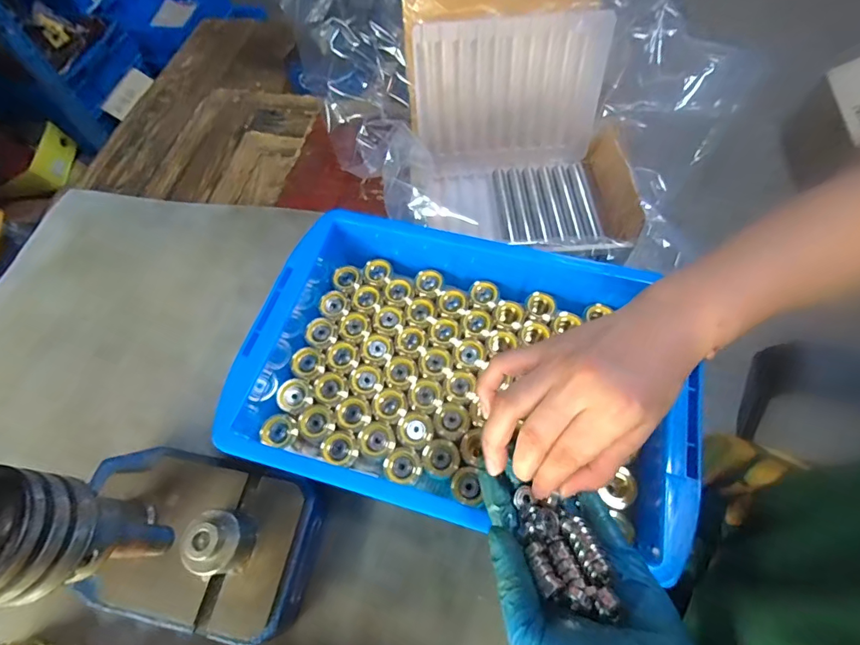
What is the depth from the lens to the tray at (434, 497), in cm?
37.9
